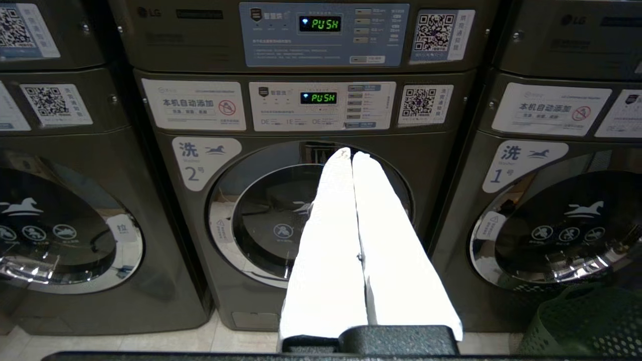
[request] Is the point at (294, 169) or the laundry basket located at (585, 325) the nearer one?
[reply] Between the point at (294, 169) and the laundry basket located at (585, 325), the lens is nearest to the point at (294, 169).
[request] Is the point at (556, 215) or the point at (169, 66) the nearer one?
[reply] Between the point at (556, 215) and the point at (169, 66), the lens is nearest to the point at (169, 66).
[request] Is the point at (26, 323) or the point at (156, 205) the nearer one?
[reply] Between the point at (26, 323) and the point at (156, 205), the lens is nearest to the point at (156, 205).
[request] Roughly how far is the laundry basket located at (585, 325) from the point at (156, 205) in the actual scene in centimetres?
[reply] The Euclidean distance from the laundry basket located at (585, 325) to the point at (156, 205) measures 149.4 centimetres.
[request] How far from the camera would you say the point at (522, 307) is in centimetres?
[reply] From where the picture was taken, the point at (522, 307) is about 112.8 centimetres away.
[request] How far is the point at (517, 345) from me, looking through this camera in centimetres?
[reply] The distance between the lens and the point at (517, 345) is 121.8 centimetres.
